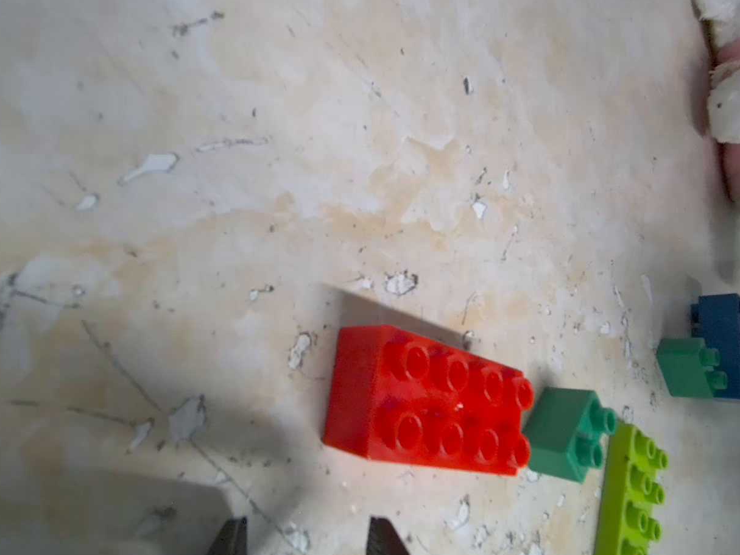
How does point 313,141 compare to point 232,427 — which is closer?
point 232,427

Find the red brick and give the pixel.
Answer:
(428, 409)

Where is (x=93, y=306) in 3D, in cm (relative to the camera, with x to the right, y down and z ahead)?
(-5.9, 0.6, 7.9)

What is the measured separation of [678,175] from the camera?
13.18 inches

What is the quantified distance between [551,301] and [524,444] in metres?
0.084

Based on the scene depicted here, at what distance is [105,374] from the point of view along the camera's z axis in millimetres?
78

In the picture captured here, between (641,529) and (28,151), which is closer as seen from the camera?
(28,151)

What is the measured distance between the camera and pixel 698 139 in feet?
1.240

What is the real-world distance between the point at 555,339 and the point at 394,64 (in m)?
0.131

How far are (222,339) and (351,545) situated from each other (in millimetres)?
67

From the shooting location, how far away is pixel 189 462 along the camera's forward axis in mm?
87

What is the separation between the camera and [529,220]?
19.6cm

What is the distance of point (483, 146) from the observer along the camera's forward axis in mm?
180

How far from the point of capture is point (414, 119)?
0.505ft

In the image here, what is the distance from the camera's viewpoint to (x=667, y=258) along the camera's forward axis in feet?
0.991

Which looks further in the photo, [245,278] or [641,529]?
[641,529]

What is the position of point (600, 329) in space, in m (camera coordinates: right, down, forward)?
(0.116, 0.026, 0.227)

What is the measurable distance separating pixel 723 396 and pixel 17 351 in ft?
1.215
